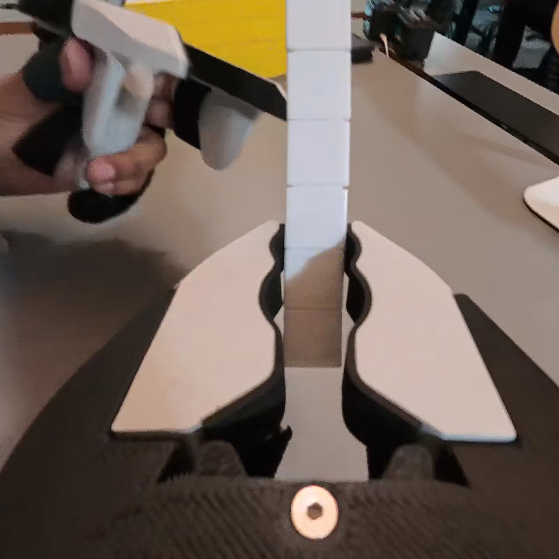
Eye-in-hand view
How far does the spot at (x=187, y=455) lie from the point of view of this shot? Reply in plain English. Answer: Maybe 0.068 m.
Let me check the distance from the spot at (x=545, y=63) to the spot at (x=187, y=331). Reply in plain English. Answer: 2.119 m or so.
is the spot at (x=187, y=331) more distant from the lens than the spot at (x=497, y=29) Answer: No
